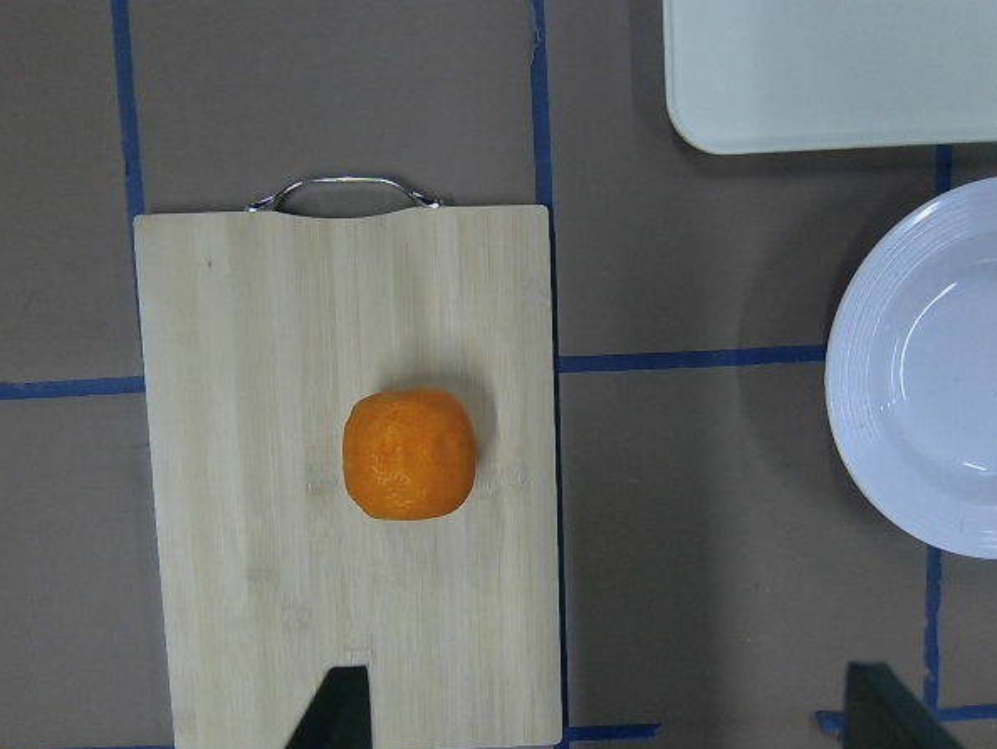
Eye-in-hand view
To look directly at the round plate near column 950, row 336, should a person facing the camera head-on turn left or right?
Answer: left
The round plate near column 950, row 336 would linger in the frame longest under a pan in which direction, right or left?
Answer: right
